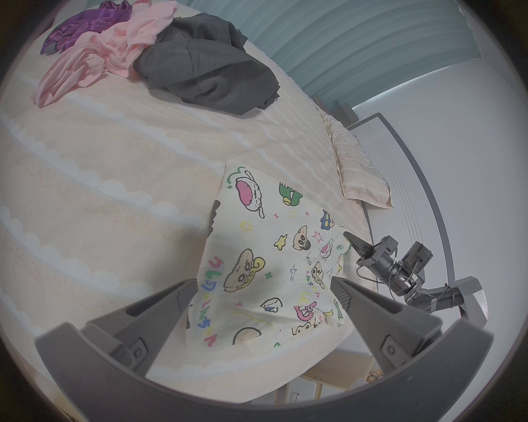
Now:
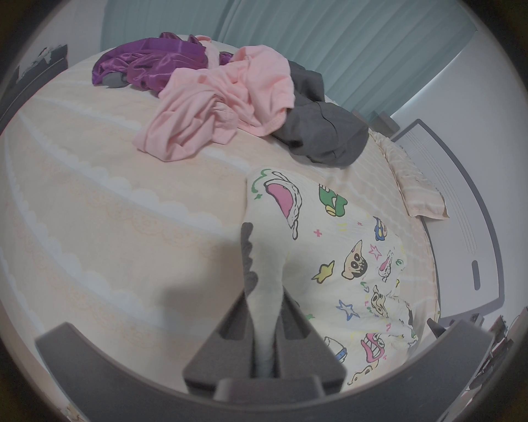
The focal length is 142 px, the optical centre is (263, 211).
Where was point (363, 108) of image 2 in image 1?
[325, 95]
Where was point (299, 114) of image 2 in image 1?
[158, 48]
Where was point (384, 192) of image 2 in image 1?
[309, 161]
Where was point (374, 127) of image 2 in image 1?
[333, 115]
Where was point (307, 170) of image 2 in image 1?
[165, 106]
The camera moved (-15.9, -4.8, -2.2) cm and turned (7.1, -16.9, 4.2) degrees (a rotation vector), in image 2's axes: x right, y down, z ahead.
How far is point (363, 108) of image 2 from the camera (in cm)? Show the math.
In image 1: (325, 95)
Lens distortion: too large to triangulate
Estimated depth ≈ 108.6 cm
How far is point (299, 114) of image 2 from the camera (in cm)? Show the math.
In image 1: (158, 48)
Lens distortion: too large to triangulate
Estimated depth ≈ 16.3 cm
